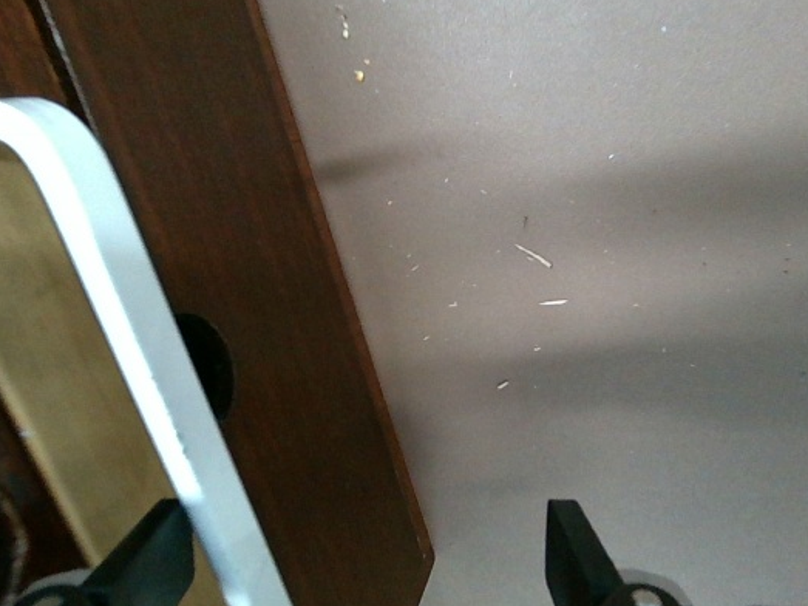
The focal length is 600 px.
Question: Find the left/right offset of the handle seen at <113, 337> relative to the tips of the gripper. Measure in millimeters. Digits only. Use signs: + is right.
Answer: -52

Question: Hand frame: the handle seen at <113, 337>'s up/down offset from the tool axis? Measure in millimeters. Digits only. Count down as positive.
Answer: -57

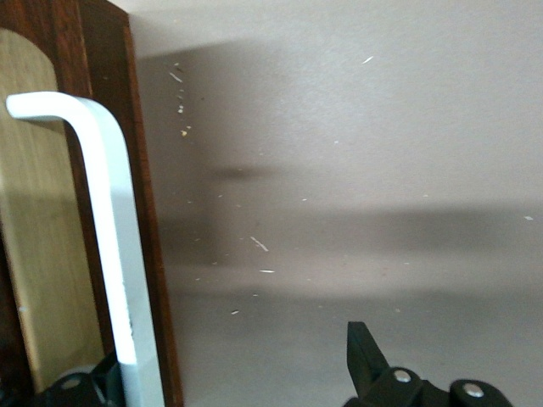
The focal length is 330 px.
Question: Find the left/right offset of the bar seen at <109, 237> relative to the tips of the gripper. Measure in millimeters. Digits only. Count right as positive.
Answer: -46

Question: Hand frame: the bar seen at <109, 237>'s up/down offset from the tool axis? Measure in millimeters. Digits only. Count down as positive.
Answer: -56

